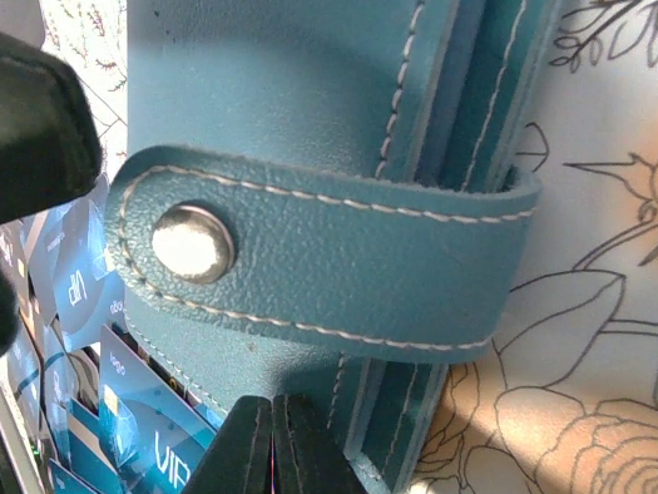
Query: Estimate the camera's range to pixel [527, 367]. No need to be exact. Say it as you would aloud.
Result: Eight centimetres.
Query: Estimate the camera's range to pixel [63, 134]. No need to be exact. Say it as you would aloud.
Result: Six centimetres.
Query: Estimate the camera's range to the strap at [326, 257]. No need to be exact. Say it as you would aloud.
Result: Six centimetres.
Query: Estimate the camera's range to pixel [34, 136]. No need to be exact. Say it as you would aloud.
Result: Six centimetres.
Query: Estimate the camera's range to pixel [320, 342]. No need to be exact. Say it as you would aloud.
Result: Six centimetres.
